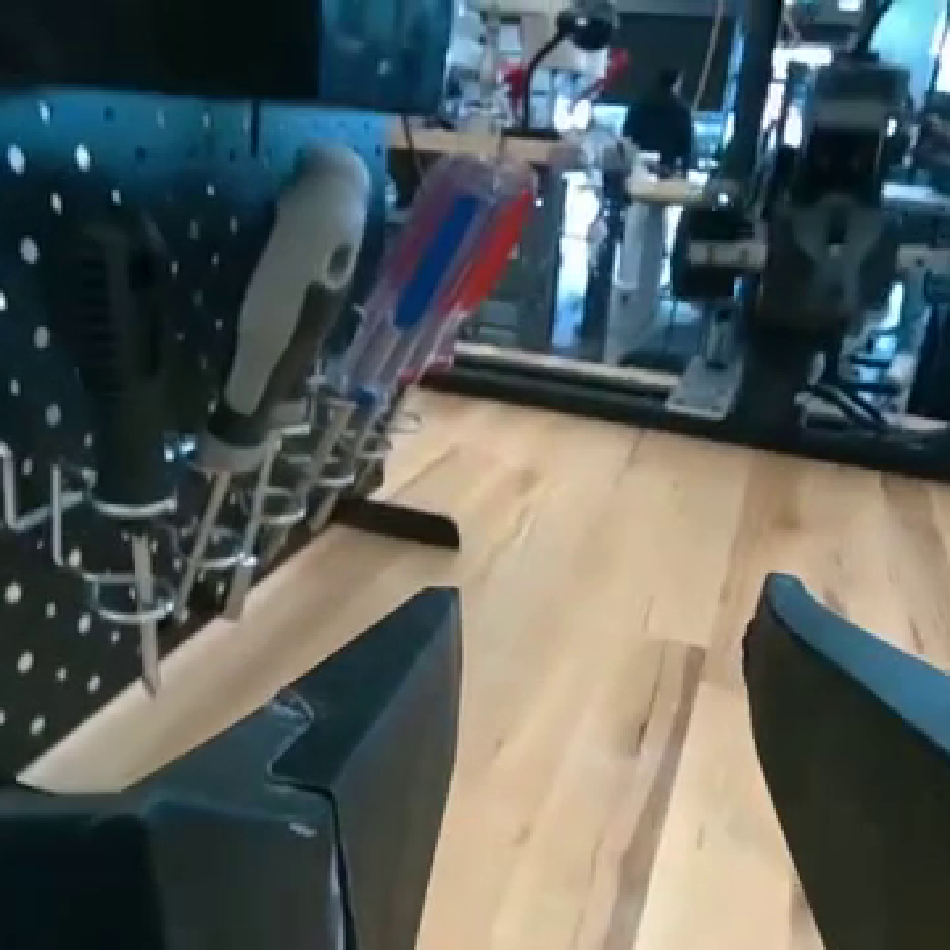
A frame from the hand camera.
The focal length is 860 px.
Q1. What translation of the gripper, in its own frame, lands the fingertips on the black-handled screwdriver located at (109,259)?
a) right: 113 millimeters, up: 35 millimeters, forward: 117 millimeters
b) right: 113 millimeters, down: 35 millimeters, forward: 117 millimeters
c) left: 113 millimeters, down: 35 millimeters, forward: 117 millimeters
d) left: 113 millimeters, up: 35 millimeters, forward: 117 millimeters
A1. d

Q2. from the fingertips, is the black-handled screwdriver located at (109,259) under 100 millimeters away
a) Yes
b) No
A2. b

